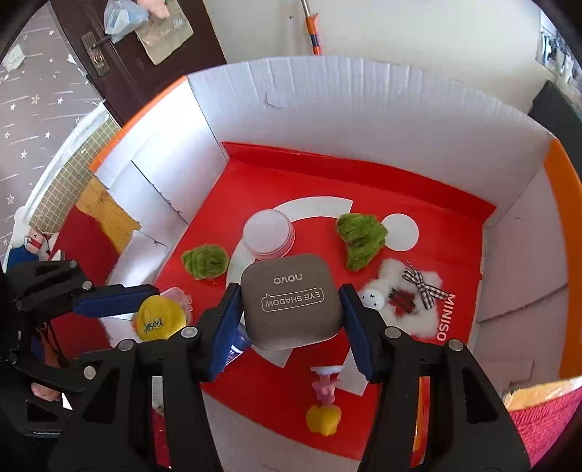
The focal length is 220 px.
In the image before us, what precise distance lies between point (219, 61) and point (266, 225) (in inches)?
56.89

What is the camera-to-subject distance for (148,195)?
0.154 m

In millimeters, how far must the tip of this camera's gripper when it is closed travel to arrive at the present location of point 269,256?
36

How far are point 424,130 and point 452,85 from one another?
0.037 metres

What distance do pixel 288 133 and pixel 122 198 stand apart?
13.2 cm

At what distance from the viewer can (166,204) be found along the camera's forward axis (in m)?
0.175

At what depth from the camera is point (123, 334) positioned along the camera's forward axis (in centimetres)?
13.3

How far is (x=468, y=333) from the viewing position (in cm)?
10.5

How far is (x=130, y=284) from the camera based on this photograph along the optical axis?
150mm

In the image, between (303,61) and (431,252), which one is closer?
(303,61)

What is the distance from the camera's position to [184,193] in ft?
0.633

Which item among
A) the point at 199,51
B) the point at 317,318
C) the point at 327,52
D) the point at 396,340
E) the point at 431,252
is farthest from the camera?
the point at 199,51

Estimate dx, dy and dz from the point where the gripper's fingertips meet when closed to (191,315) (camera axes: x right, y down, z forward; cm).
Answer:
(-7.2, 2.4, 1.6)

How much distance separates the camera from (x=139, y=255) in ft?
0.518

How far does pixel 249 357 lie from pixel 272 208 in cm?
11.3

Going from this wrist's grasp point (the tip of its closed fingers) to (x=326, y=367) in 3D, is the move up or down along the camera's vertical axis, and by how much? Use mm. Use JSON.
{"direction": "down", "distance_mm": 42}

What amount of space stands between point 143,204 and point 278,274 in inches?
4.98

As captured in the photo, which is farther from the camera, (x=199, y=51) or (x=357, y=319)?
(x=199, y=51)

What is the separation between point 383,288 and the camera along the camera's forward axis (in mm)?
121

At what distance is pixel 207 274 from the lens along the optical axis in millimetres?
148

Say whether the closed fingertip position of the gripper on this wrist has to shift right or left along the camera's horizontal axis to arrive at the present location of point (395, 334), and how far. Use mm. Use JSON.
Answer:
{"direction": "right", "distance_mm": 38}

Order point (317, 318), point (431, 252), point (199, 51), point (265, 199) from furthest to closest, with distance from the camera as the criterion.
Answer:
1. point (199, 51)
2. point (265, 199)
3. point (431, 252)
4. point (317, 318)

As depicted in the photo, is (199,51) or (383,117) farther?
(199,51)

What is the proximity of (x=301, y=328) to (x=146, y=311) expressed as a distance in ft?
0.271

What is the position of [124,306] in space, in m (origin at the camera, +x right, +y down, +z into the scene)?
(-0.091, 0.041, 0.095)

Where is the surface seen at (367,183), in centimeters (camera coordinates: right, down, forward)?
(6.1, -3.7, 16.4)

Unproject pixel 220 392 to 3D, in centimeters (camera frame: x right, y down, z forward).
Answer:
(-4.6, 10.7, 11.6)
